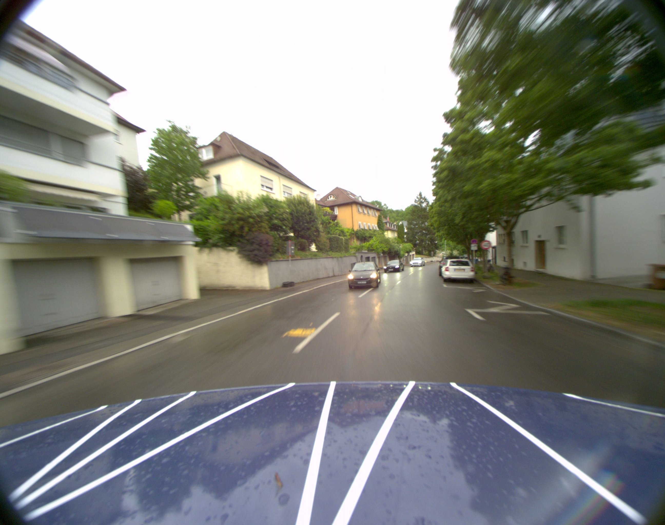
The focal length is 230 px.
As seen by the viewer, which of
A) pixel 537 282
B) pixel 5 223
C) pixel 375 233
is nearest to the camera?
pixel 5 223

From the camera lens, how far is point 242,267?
561 inches

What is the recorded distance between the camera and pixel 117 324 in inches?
296

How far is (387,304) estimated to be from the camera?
8.37 metres

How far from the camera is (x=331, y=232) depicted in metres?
37.3

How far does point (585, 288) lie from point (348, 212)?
35762mm

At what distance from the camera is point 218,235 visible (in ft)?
47.5

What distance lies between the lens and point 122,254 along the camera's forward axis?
26.9ft

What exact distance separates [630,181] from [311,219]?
16.2 m

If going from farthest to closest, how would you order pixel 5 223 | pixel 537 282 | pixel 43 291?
pixel 537 282
pixel 43 291
pixel 5 223

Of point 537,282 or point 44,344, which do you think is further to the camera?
point 537,282

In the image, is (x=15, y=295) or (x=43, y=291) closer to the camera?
(x=15, y=295)

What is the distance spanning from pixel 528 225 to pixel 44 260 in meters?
26.8

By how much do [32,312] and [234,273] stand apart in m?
8.39

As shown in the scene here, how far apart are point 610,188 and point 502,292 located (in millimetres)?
4919

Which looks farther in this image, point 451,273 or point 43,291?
point 451,273

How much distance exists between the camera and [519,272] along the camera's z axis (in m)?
17.9

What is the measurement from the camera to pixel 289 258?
16.6m

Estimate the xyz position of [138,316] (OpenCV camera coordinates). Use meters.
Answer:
(-7.17, 1.88, 8.58)

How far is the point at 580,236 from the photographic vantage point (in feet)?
38.5

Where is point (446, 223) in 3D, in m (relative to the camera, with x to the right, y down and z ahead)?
(9.57, -3.54, 19.86)

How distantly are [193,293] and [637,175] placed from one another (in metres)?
18.9

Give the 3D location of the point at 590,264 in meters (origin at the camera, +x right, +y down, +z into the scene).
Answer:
(12.69, -0.04, 11.56)
